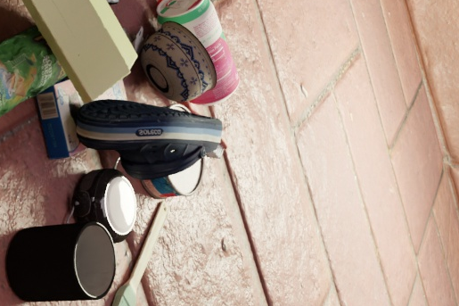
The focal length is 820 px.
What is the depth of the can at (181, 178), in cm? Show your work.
Edge pixels: (187, 108), (153, 198)
True size: about 13.5 cm
Apparent size = sqrt((187 - 153)^2 + (198 - 108)^2) = 96 px
Depth = focal length * true size / apparent size = 820 * 13.5 / 96 = 115.3 cm
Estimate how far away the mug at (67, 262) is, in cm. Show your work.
Edge pixels: (5, 261), (116, 261)
True size: about 11.9 cm
Apparent size = 116 - 5 = 111 px
Depth = focal length * true size / apparent size = 820 * 11.9 / 111 = 87.9 cm
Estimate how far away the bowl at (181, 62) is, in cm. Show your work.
Edge pixels: (157, 30), (198, 96)
True size: about 11.0 cm
Apparent size = sqrt((198 - 157)^2 + (96 - 30)^2) = 78 px
Depth = focal length * true size / apparent size = 820 * 11.0 / 78 = 115.6 cm
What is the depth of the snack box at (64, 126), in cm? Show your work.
Edge pixels: (35, 98), (127, 98)
True size: about 11.2 cm
Apparent size = 127 - 35 = 92 px
Depth = focal length * true size / apparent size = 820 * 11.2 / 92 = 99.8 cm
